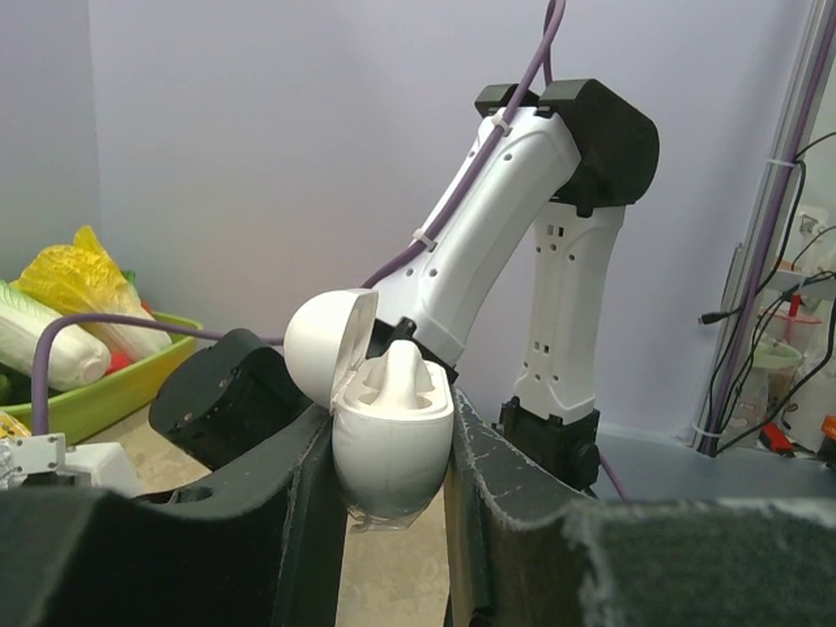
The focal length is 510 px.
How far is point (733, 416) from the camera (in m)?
0.747
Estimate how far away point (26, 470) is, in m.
0.255
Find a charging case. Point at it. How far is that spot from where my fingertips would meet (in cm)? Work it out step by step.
Where the fingertips would meet: at (398, 401), depth ≈ 14.8 cm
Charging case: at (389, 401), depth ≈ 10.7 cm
Forward = object depth - fingertip depth = 10.7 - 14.8 = -4.1 cm
Right of the fingertips ≈ 0.0 cm
Down from the fingertips ≈ -0.7 cm
Distance = √(forward² + right² + down²) = √((-4.1)² + 0.0² + (-0.7)²) = 4.2 cm
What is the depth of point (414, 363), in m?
0.120
